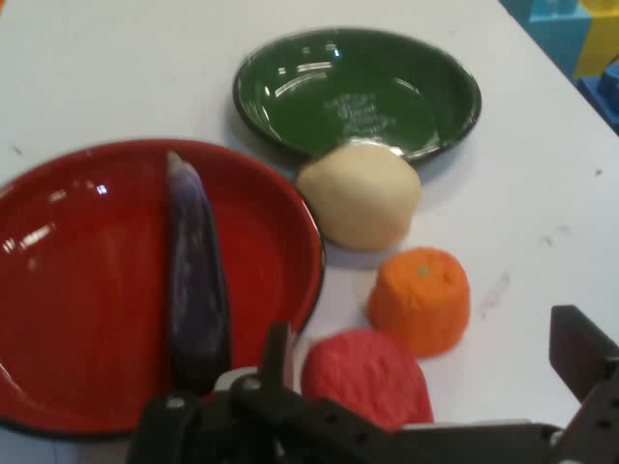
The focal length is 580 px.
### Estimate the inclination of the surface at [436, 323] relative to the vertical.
10°.

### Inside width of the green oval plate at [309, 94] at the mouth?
20.6 cm.

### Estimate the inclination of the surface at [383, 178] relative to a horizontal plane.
15°.

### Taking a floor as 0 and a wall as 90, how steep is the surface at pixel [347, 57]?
35°.

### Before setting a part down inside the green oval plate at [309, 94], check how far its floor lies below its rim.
2.9 cm.

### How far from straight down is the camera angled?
44°.

